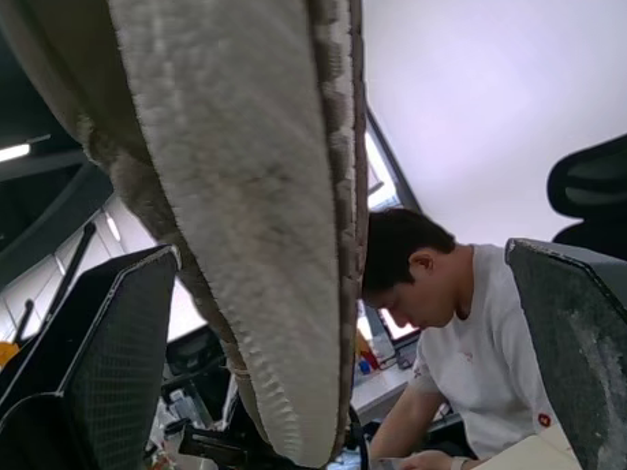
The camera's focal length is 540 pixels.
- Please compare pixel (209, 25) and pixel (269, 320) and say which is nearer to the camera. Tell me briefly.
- pixel (209, 25)
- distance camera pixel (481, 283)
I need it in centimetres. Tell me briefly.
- It's about 95.3 centimetres away.
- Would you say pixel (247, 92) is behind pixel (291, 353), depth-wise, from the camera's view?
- Nope
